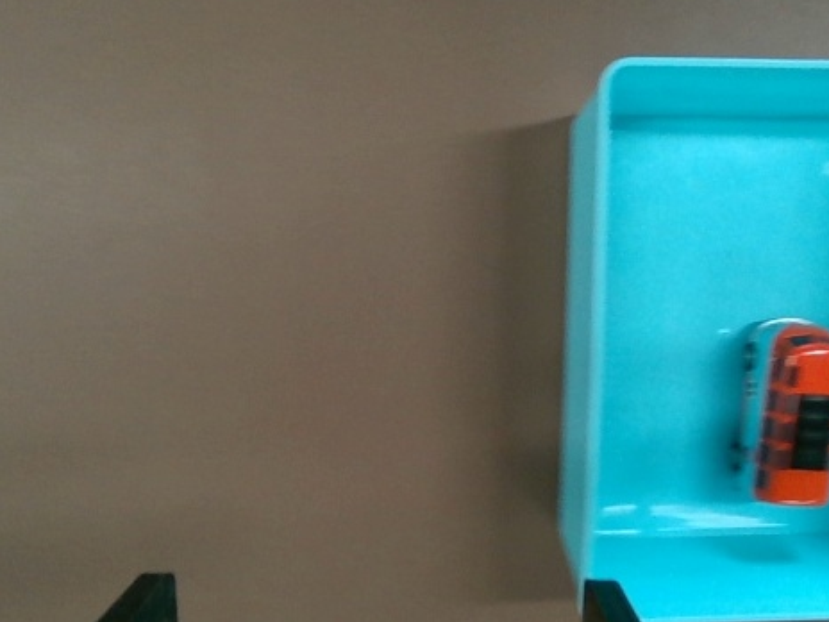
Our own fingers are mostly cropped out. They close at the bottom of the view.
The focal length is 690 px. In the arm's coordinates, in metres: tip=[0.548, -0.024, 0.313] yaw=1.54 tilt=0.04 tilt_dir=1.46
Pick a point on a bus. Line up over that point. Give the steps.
Bus: at (799, 413)
Spot straight below the gripper: (394, 375)
Gap right in the image: about 0.246 m
Gap up in the image: about -0.019 m
Image right, in the arm's axes = (cos(yaw), sin(yaw)) = (cos(1.54), sin(1.54)) = (0.031, 1.000)
Image up, in the arm's axes = (-sin(yaw), cos(yaw)) = (-1.000, 0.031)
Move = gap right * image right + gap up * image up = 0.246 * (0.031, 1.000) + (-0.019) * (-1.000, 0.031) = (0.027, 0.245) m
New position = tip + move = (0.548, -0.024) + (0.027, 0.245) = (0.575, 0.221) m
Length of the move = sqrt(0.027^2 + 0.245^2) = 0.246 m
Already lined up (within 0.02 m)? 0.246 >= 0.02, so no
